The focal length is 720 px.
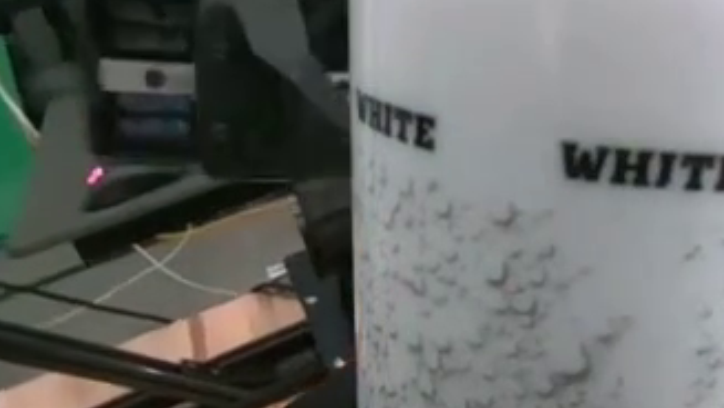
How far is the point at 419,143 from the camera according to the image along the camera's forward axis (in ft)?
0.184

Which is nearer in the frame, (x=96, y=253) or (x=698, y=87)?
(x=698, y=87)

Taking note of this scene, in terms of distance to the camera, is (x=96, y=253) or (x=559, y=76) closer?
(x=559, y=76)

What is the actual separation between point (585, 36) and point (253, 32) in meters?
0.181

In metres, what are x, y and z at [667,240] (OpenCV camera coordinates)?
(0.022, 0.003, 0.049)

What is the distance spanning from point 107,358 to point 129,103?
379 mm

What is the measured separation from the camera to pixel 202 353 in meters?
0.695

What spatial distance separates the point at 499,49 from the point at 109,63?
0.703 feet

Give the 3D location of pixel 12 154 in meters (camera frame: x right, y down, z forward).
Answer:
(-1.358, -0.186, 3.089)

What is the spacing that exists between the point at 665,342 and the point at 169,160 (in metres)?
0.213

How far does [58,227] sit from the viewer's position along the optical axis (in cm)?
91.7

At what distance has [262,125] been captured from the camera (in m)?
0.221

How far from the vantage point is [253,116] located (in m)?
0.224

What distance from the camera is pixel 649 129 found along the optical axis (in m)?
0.047

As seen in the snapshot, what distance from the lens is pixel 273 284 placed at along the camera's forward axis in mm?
766

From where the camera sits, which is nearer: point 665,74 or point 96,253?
point 665,74

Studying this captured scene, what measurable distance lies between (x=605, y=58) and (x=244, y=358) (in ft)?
2.104

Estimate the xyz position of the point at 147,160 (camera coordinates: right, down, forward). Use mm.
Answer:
(-68, -13, 247)

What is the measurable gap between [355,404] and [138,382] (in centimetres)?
54.4

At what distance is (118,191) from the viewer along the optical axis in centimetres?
94.8

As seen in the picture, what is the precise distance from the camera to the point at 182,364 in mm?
603
